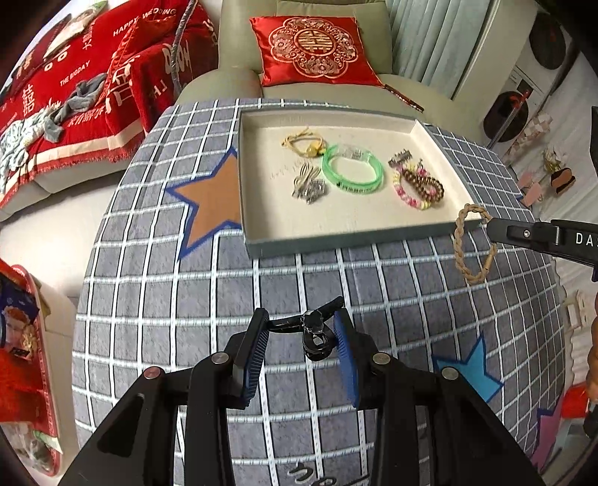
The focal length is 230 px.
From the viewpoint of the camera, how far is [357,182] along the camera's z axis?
0.787ft

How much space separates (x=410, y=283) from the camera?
0.214 meters

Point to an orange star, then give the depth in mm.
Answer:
(213, 202), 233 mm

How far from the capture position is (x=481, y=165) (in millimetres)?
341

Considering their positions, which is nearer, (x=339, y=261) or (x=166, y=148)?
(x=339, y=261)

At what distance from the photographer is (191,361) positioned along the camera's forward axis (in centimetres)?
16.4

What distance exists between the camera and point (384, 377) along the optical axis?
2.70 inches

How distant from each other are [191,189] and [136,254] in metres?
0.097

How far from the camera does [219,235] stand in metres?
0.216

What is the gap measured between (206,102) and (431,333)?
18.89 inches

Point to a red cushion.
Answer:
(314, 49)

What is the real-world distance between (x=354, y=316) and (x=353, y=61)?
818mm

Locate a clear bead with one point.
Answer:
(314,335)

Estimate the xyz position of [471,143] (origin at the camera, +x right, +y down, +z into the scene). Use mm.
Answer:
(384, -253, 369)

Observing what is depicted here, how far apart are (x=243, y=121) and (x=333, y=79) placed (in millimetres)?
532

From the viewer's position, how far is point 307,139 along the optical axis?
28.6cm

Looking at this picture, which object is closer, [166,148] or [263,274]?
[263,274]

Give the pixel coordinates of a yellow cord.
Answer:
(303, 142)

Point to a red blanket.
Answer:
(75,86)

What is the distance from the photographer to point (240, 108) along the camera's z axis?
323 mm

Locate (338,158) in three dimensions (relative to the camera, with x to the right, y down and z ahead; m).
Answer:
(0.047, -0.124, 0.273)

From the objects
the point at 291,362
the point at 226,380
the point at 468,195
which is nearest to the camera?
the point at 226,380
